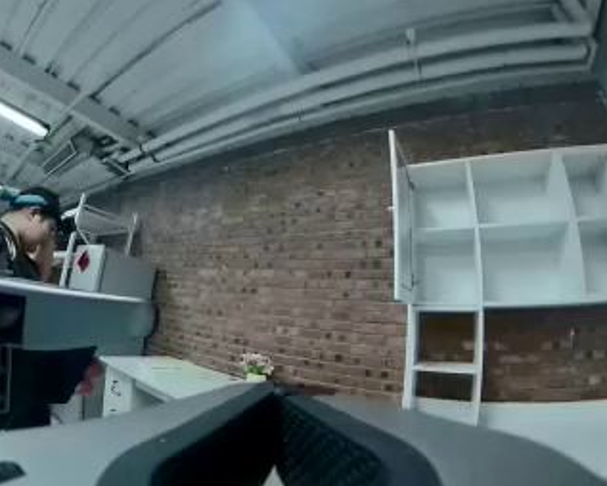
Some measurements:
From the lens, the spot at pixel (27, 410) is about 11.5cm away.
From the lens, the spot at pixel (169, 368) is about 167.7cm away.
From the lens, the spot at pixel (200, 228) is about 230.9cm away.
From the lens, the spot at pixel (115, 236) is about 295.9cm away.
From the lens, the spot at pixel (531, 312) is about 119.1cm away.
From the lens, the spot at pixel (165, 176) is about 277.2cm away.
